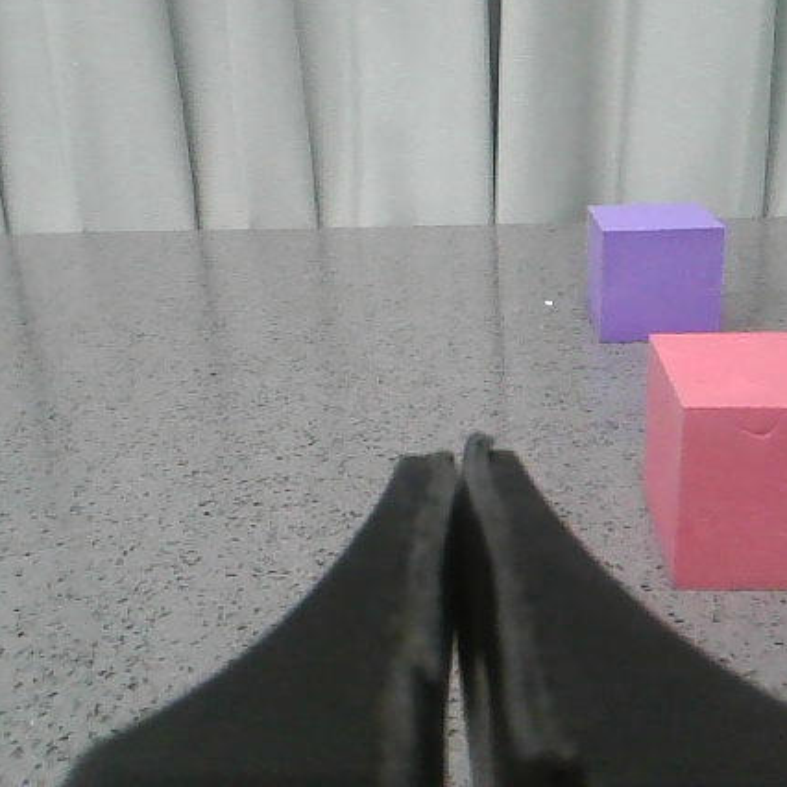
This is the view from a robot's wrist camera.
After flipping this image so top swaps with bottom, is the pink cube located at (x=773, y=431) on the left or right?
right
Would the pink cube located at (x=773, y=431) have a smaller row number than the purple cube located at (x=658, y=255) in an image array where row 0 is the top?
no
If I nudge the purple cube located at (x=658, y=255) horizontally to increase its separation from the gripper, does it move right or left?
right
